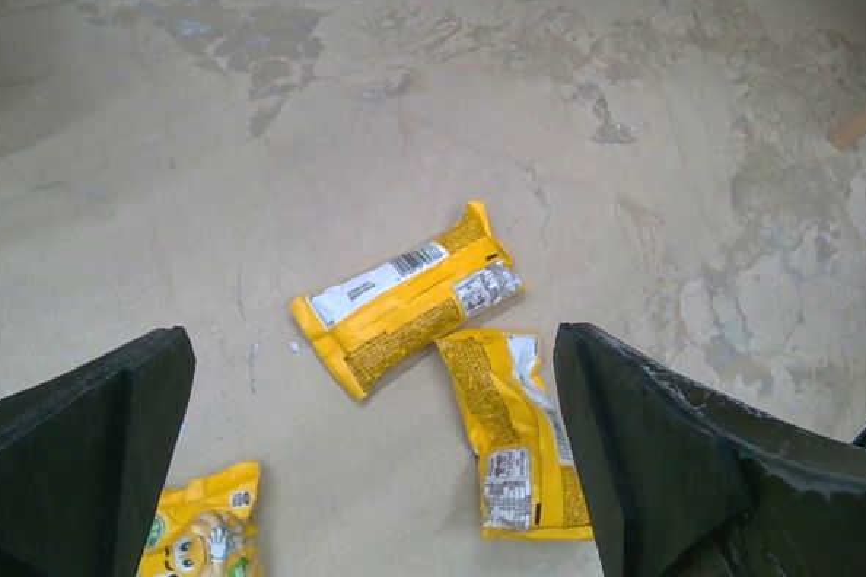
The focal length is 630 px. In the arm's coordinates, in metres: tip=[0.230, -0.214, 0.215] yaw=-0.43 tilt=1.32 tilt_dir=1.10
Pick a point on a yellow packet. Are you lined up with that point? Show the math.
Yellow packet: pixel (373, 318)
Going straight down, the gripper lands at: (327, 462)
Gap right in the picture ≈ 0.019 m
Gap up in the picture ≈ 0.071 m
Picture right, in the arm's axes = (cos(yaw), sin(yaw)) = (cos(-0.43), sin(-0.43)) = (0.909, -0.417)
Picture up, in the arm's axes = (-sin(yaw), cos(yaw)) = (0.417, 0.909)
Move = gap right × picture right + gap up × picture up = 0.019 × (0.909, -0.417) + 0.071 × (0.417, 0.909) = (0.047, 0.057) m
New position = tip + move = (0.230, -0.214) + (0.047, 0.057) = (0.277, -0.157) m
Distance to move = √(0.047² + 0.057²) = 0.074 m
Lined up (within 0.02 m)? 0.074 ≥ 0.02, so no
